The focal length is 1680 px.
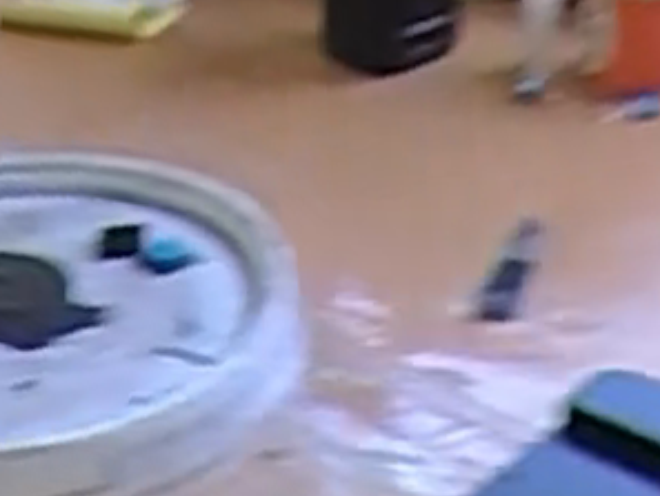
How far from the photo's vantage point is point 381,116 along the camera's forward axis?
1135 mm

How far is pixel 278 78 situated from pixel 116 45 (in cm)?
12.7

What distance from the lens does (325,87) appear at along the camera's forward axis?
115.5 centimetres

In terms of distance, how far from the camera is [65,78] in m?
1.254

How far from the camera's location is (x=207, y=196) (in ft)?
3.054

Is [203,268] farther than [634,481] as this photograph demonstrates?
Yes

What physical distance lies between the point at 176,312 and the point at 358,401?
11.8 cm

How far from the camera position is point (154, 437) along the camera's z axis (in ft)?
2.497

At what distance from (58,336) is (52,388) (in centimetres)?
3.2

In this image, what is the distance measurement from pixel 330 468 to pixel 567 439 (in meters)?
0.110

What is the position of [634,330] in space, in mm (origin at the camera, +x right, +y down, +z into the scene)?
(164, 45, 916)

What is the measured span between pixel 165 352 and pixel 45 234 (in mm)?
165

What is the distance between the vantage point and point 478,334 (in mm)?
875

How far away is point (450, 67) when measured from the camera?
1.179 meters

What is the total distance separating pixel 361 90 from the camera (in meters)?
1.141

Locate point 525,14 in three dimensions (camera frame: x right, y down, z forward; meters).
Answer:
(0.139, -0.166, 1.202)

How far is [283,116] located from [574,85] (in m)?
0.198

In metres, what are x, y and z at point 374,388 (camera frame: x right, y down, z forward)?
(0.021, 0.068, 0.813)

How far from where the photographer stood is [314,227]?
1.147 meters
